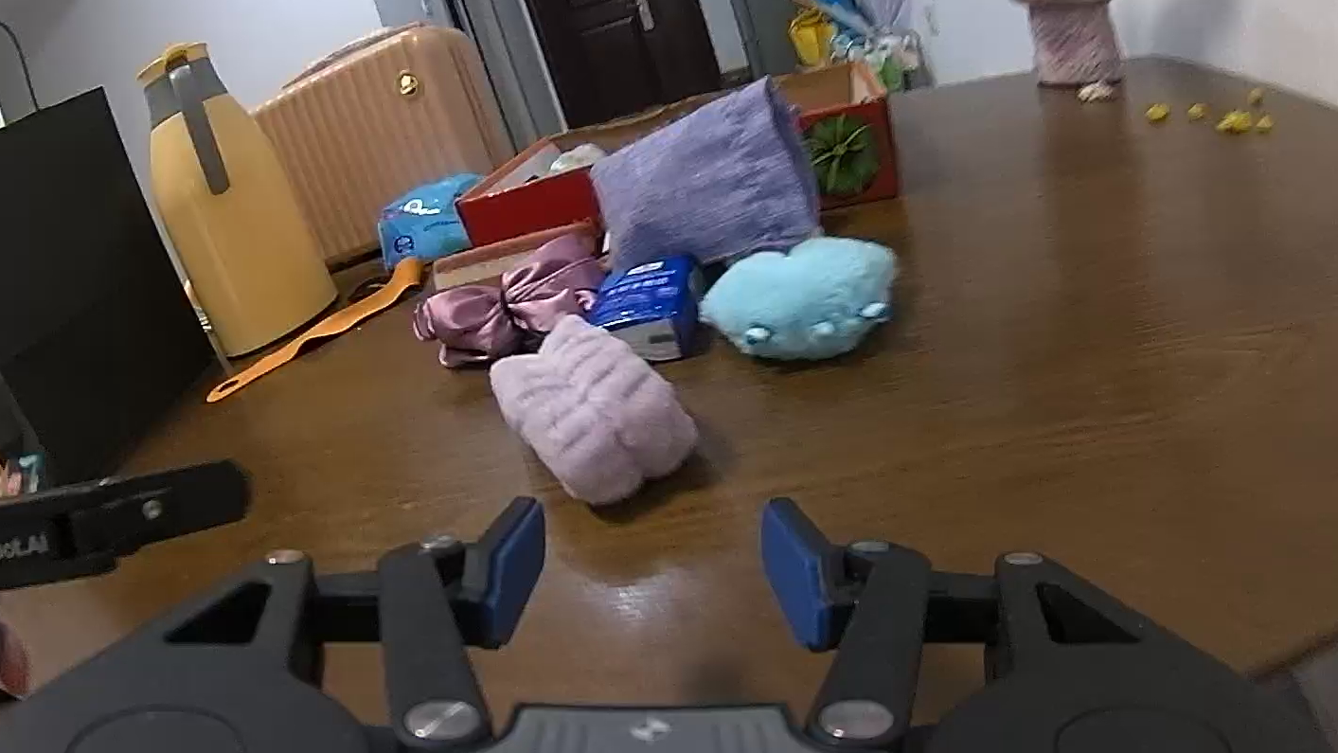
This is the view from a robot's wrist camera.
Someone told to hand over the left one of the shiny pink satin pouch and the round light-blue plush toy, as seen in this photo, gives the shiny pink satin pouch. Was that wrong? no
Knock the shiny pink satin pouch into the round light-blue plush toy: which way does the round light-blue plush toy go on camera, left or right? right
